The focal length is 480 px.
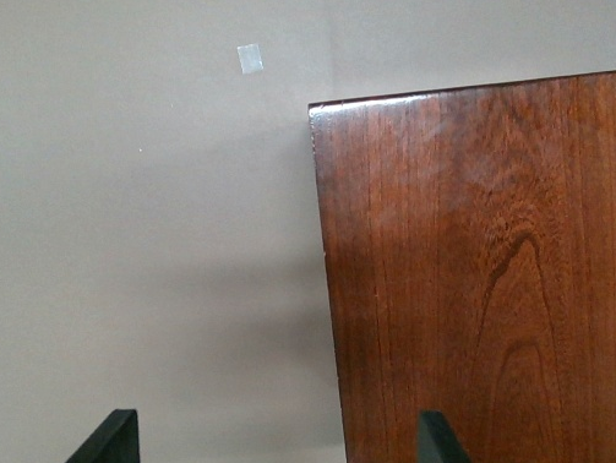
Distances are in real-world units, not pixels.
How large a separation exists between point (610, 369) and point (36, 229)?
0.622 meters

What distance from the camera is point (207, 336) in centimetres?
59.8

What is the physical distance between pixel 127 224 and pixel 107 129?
114mm

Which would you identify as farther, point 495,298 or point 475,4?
point 475,4

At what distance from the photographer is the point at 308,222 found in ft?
1.884

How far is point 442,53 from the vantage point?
1.784ft

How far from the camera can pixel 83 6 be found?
53.3cm

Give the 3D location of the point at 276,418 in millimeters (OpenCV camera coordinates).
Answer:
(-42, 246, 617)

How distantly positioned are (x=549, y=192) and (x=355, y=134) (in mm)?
155

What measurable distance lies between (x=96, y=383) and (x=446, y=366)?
457 mm

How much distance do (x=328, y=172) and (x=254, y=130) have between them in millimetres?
226

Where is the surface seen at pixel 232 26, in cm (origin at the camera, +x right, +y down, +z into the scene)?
(-8.5, -23.1, 53.8)

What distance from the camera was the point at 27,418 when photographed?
61.7 centimetres

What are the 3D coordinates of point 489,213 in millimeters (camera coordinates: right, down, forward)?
(139, -13, 364)

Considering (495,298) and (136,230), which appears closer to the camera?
(495,298)

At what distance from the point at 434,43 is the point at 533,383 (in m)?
0.376

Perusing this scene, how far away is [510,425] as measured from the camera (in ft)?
1.293

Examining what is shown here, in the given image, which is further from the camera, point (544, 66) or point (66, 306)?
point (66, 306)

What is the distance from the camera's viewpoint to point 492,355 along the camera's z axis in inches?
15.09

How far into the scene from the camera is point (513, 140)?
354 mm

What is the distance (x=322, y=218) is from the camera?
1.193 feet
